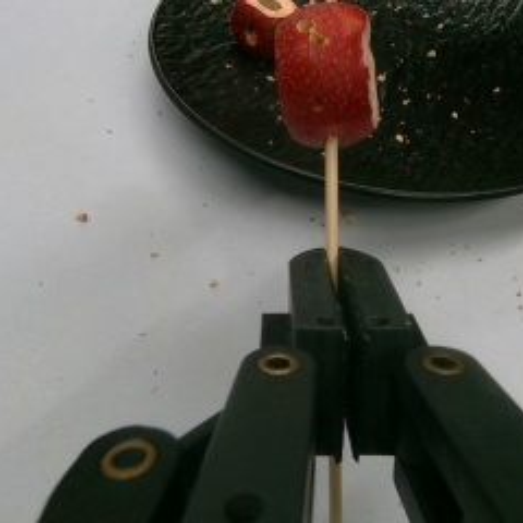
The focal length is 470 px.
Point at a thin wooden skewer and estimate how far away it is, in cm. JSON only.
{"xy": [330, 140], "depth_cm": 10.4}
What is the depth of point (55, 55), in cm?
22.9
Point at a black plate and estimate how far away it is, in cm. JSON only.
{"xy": [500, 86], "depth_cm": 21.4}
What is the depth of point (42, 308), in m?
0.15
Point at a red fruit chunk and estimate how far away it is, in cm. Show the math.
Location: (323, 59)
Opposite edges: (278, 80), (373, 71)
Size in the image = sqrt((373 - 278)^2 + (80 - 71)^2) = 95 px
True size: about 2.0 cm
Depth = focal length * true size / size in the image = 470 * 2.0 / 95 = 9.9 cm
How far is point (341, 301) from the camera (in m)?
0.10
